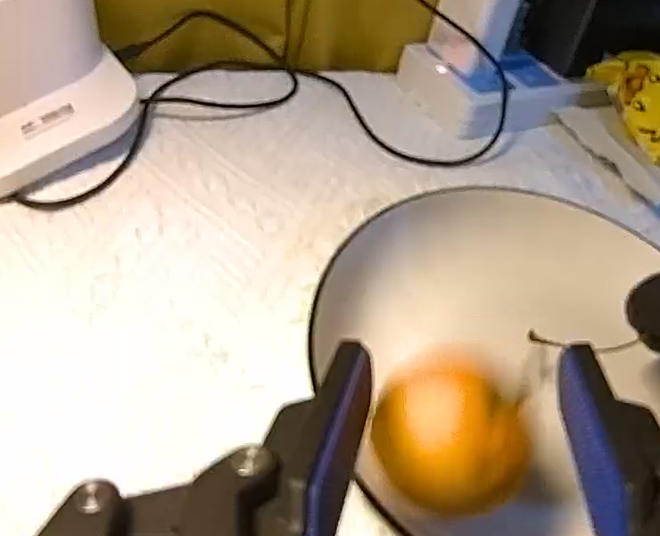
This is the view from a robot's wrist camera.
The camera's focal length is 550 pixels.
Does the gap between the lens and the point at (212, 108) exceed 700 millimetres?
no

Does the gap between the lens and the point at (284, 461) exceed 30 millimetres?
yes

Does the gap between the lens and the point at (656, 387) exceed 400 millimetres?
no

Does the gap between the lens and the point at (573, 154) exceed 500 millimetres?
no

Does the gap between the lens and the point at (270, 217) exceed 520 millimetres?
no

